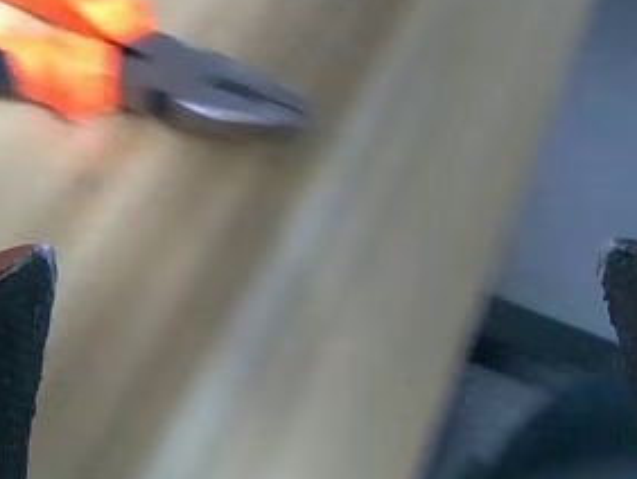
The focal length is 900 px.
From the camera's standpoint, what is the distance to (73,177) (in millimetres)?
234

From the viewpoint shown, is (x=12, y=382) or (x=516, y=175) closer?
(x=12, y=382)

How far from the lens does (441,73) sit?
0.913 feet

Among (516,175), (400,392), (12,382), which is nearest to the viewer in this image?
(12,382)

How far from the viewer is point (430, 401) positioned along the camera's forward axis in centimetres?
21.5

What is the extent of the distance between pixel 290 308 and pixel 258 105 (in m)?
0.057

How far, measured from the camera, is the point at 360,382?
21.4 cm

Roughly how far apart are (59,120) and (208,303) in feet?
0.236

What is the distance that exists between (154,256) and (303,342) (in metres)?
0.044

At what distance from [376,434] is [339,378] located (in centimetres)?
1.6

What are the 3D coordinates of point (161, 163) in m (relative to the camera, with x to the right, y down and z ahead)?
(-0.043, -0.021, 0.241)

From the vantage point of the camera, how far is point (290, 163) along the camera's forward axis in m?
0.248

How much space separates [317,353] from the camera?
0.217 metres

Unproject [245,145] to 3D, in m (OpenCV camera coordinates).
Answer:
(-0.021, -0.026, 0.249)

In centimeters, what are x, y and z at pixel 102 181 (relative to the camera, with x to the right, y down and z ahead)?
(-5.8, -1.5, 23.5)

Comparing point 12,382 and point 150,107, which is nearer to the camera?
point 12,382

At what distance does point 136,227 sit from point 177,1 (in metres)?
0.090

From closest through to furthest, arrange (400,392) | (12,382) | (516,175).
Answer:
(12,382)
(400,392)
(516,175)

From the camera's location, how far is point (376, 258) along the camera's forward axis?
235 millimetres

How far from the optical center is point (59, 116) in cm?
24.6

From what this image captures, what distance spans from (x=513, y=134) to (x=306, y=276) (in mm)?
84

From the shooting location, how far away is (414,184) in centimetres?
25.1

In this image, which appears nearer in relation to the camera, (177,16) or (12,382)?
(12,382)
